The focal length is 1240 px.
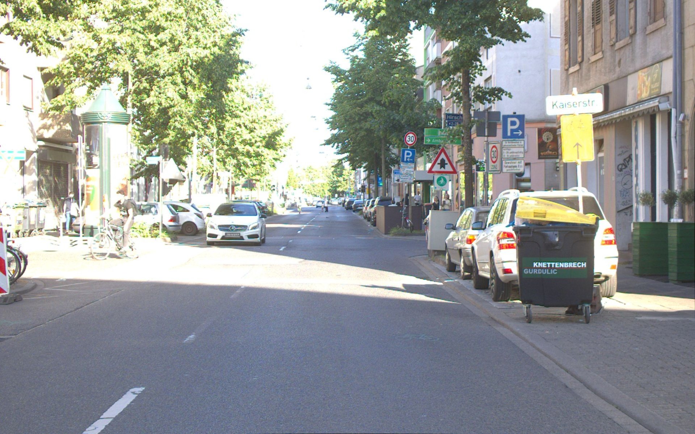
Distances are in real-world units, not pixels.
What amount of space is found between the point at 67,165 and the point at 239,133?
614 inches

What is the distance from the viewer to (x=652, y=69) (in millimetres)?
26664

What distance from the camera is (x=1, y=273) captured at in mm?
21259

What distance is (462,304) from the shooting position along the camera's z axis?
1906cm

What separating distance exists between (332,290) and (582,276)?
21.9ft

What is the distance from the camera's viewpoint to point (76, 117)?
52954 mm

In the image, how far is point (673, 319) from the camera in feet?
50.8

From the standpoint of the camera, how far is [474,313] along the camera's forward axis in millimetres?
17589

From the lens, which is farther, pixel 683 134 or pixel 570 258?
pixel 683 134

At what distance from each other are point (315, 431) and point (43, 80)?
151 ft

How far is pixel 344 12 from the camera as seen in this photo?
96.2ft

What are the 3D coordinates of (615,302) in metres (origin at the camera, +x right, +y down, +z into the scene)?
(3.92, 1.30, 18.02)

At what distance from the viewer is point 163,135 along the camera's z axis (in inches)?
2157

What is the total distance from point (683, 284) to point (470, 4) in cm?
982

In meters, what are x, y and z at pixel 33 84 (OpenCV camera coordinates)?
(-12.66, -5.19, 50.28)

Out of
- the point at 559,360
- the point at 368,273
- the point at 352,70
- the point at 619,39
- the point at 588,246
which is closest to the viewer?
the point at 559,360

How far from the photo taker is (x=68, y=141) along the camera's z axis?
55857 mm

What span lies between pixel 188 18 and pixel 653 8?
2291cm

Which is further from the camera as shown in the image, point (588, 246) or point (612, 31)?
point (612, 31)

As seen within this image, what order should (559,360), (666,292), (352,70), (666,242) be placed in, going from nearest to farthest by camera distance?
(559,360)
(666,292)
(666,242)
(352,70)

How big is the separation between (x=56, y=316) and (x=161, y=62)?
29.2 metres

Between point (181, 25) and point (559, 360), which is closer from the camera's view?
point (559, 360)

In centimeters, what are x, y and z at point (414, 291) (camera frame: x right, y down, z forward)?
(121, 137, 2164)
